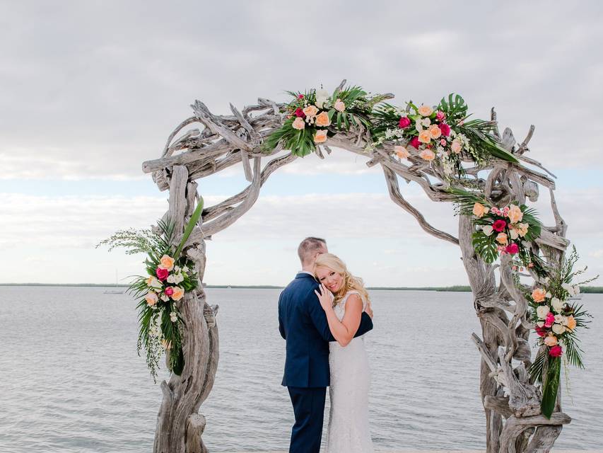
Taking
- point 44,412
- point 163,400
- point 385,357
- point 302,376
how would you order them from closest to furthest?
point 302,376, point 163,400, point 44,412, point 385,357

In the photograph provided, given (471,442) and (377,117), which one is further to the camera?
(471,442)

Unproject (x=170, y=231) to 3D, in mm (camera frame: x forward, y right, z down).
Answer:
(3967, -872, 35)

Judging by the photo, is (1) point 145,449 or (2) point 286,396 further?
(2) point 286,396

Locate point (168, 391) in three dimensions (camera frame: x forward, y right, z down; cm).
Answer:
(405, -90, 111)

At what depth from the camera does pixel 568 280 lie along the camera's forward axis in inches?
152

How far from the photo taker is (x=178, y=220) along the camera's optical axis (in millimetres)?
3999

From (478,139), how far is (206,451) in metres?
2.86

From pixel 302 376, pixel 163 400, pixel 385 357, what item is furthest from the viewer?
pixel 385 357

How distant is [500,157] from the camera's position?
3.97 m

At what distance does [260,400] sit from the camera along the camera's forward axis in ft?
35.0

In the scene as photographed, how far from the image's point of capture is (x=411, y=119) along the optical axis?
3903 mm

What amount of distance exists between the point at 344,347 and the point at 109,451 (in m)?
5.13

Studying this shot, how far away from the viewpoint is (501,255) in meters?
3.93

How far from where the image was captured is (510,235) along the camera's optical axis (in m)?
3.84

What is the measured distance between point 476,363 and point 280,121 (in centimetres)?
1483

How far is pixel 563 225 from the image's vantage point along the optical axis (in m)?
4.02

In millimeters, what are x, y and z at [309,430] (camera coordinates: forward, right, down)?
(3500, 50, 1201)

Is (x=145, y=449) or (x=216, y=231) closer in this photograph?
(x=216, y=231)

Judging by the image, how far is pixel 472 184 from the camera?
4.17 m

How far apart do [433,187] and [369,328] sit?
116 centimetres

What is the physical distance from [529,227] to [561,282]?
16.4 inches

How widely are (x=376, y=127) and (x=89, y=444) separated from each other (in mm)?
5984
